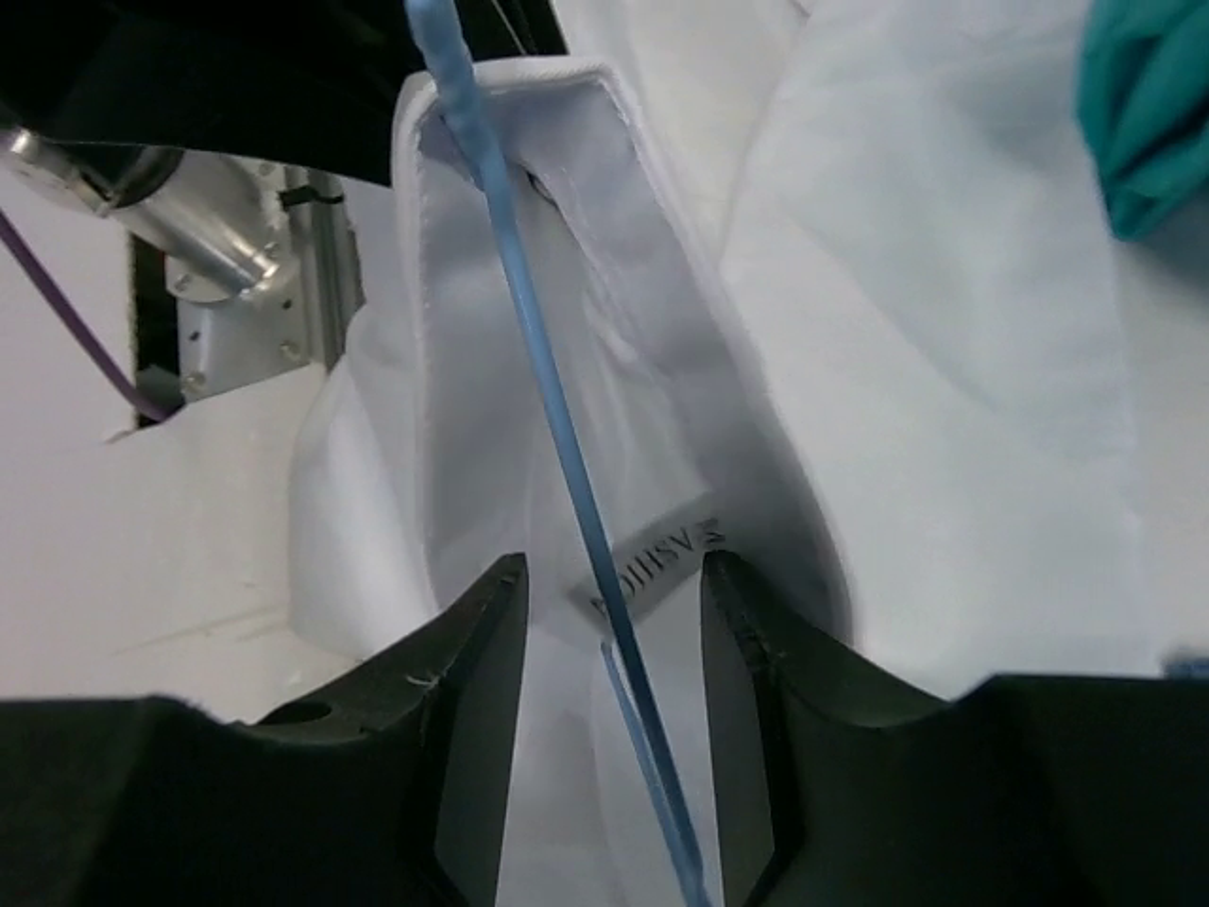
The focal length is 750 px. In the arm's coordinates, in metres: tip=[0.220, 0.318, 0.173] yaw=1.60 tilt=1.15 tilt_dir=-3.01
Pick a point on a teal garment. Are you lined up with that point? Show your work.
Teal garment: at (1143, 76)
Going straight down, the gripper lands at: (704, 634)
Error right in the picture: about 0.180 m
Error up in the picture: about 0.191 m
Picture right, in the arm's axes = (cos(yaw), sin(yaw)) = (cos(1.60), sin(1.60)) = (-0.029, 1.000)
Picture up, in the arm's axes = (-sin(yaw), cos(yaw)) = (-1.000, -0.029)
Move = error right * picture right + error up * picture up = 0.180 * (-0.029, 1.000) + 0.191 * (-1.000, -0.029) = (-0.196, 0.174) m
Goal = tip + move = (0.220, 0.318) + (-0.196, 0.174) = (0.024, 0.492) m
Distance to move = sqrt((-0.196)^2 + 0.174^2) = 0.262 m
Lined up (within 0.02 m)? 0.262 >= 0.02, so no
